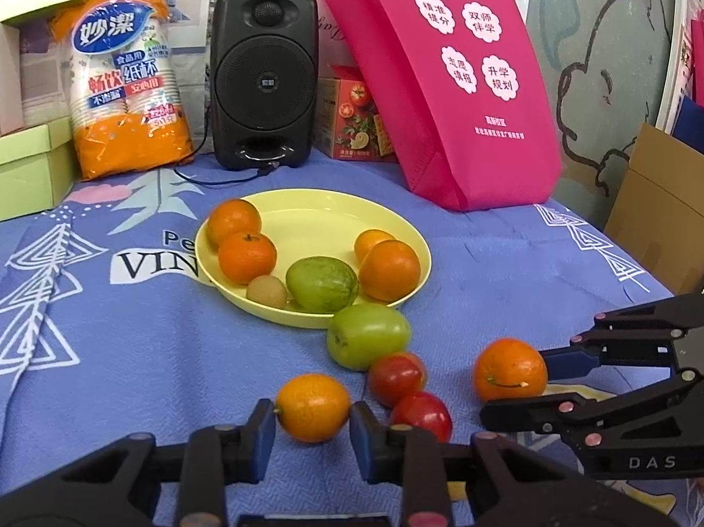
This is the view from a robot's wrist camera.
If each object's y is its pixel distance from the top edge of the image, which is farther from zero, the green guava-like fruit at column 322, row 284 or the small orange fruit at column 313, row 407? -> the small orange fruit
If a depth image from this camera shows near things brighter, would the small orange fruit at column 313, row 407 appear brighter than the green guava-like fruit at column 322, row 284? -> yes
Would rotating the camera to the left push the blue cloth at column 99, row 388 further from the centre of view? -> no
